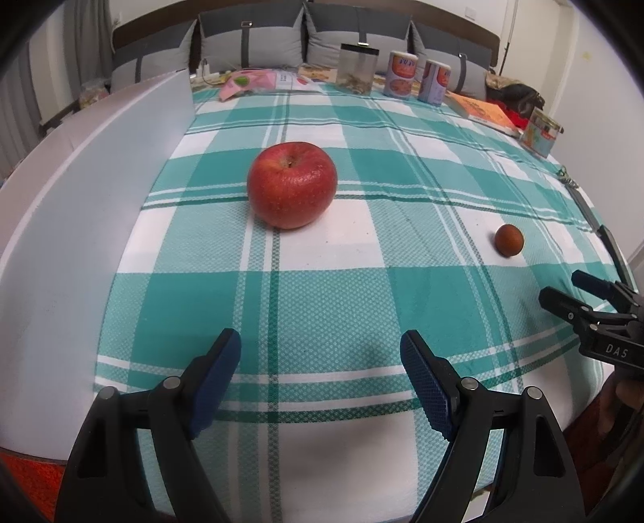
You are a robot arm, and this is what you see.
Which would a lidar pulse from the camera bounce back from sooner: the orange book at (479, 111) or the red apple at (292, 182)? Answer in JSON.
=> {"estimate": "the red apple"}
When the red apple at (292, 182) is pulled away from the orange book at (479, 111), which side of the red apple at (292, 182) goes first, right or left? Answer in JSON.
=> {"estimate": "left"}
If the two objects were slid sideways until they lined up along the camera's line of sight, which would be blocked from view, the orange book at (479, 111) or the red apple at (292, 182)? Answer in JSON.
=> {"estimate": "the orange book"}
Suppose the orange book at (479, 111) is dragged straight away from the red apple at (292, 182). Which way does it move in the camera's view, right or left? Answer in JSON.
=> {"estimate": "right"}
